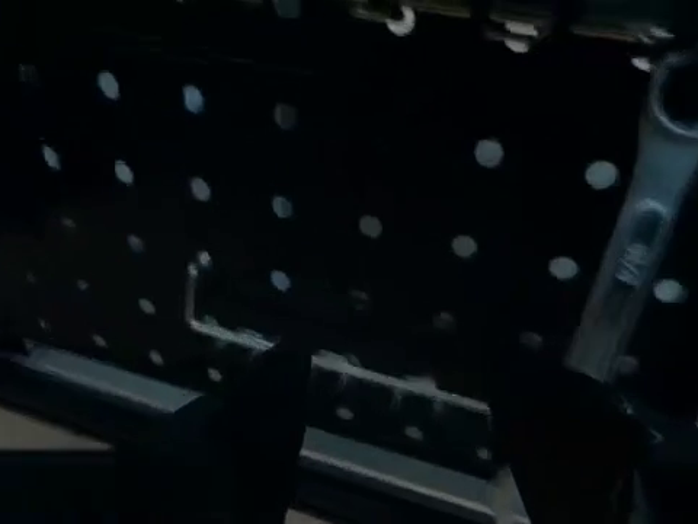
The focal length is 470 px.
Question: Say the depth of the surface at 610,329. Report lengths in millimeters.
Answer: 127 mm.

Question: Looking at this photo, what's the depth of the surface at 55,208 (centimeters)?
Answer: Approximately 19.6 cm.

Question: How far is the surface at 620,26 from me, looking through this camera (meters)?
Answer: It's roughly 0.115 m from the lens.

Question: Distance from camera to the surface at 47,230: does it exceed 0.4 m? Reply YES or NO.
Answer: NO

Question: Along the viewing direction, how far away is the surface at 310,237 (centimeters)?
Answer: Roughly 17.0 cm from the viewpoint.

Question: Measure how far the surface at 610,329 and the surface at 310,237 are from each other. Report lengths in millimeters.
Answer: I get 99 mm.

